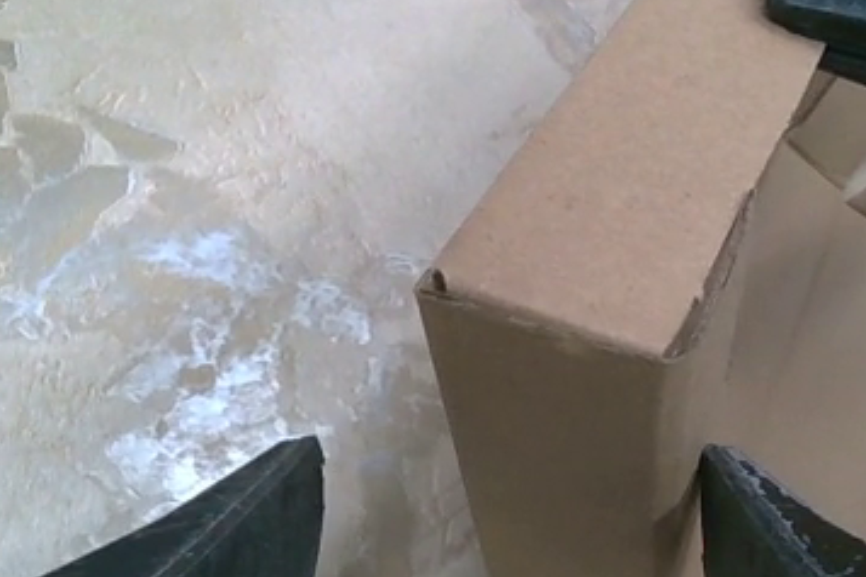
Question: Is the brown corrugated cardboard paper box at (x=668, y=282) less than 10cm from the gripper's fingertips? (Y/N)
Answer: Y

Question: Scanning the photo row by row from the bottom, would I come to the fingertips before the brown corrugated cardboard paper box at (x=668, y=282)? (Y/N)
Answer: Y

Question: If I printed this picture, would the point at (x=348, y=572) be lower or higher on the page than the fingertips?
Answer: lower

